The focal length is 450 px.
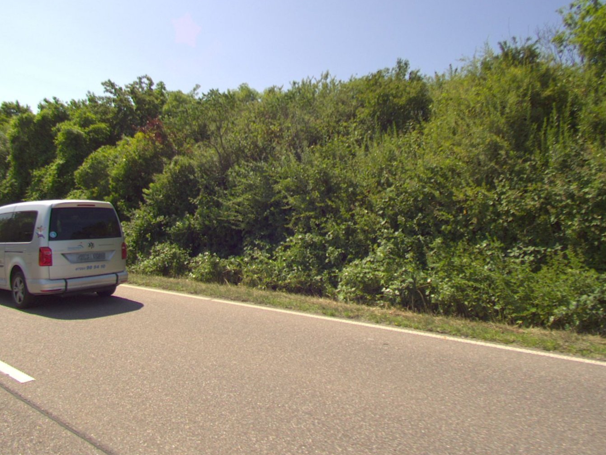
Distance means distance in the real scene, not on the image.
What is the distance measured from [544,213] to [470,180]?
1.59 m

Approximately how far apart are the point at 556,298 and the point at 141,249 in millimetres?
6304

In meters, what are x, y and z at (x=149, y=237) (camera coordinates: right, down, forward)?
(-2.25, 0.14, 6.42)

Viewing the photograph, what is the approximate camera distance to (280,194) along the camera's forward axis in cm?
1196

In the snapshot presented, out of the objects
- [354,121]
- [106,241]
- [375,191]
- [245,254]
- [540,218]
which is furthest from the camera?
[354,121]

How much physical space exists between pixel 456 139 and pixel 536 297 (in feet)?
11.9

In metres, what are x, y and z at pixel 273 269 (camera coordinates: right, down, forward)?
(-0.72, 0.97, 10.83)

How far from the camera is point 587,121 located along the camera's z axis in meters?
9.80

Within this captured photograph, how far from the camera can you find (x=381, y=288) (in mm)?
9377

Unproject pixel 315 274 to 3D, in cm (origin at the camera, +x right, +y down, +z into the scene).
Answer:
(27, 103, 1036)

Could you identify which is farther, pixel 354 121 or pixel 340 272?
pixel 354 121

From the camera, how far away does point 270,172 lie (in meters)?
12.3

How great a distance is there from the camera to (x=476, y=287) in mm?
8358

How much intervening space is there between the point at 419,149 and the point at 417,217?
246 centimetres

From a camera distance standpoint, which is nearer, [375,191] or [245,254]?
[375,191]

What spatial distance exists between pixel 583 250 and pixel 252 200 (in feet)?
24.7

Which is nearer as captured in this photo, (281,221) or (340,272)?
(340,272)

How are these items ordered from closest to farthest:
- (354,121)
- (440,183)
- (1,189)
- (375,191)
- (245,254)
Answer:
(440,183), (375,191), (245,254), (354,121), (1,189)

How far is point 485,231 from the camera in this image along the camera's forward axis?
9.22 m

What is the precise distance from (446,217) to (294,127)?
5655 mm

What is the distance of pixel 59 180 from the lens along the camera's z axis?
22658 mm

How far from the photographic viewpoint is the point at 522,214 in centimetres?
869

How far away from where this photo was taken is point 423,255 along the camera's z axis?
952cm
